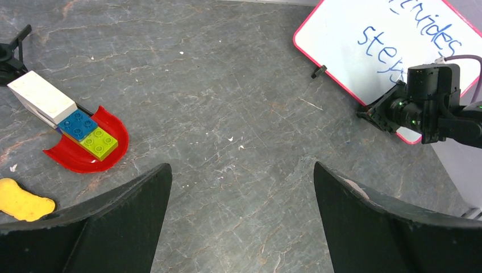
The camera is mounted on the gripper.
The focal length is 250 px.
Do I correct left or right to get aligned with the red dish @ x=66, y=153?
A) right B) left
B)
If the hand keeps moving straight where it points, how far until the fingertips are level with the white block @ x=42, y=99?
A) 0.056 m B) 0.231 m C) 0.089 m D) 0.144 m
D)
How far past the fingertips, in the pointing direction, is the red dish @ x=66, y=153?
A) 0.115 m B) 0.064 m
A)
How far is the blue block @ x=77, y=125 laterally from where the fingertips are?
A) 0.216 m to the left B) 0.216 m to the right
A)
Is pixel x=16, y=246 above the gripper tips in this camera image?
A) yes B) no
B)
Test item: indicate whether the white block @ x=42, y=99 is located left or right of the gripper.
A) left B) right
A)
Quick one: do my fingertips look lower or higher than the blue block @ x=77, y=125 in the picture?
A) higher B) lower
B)
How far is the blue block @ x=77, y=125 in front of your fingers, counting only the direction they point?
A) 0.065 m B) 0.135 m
B)
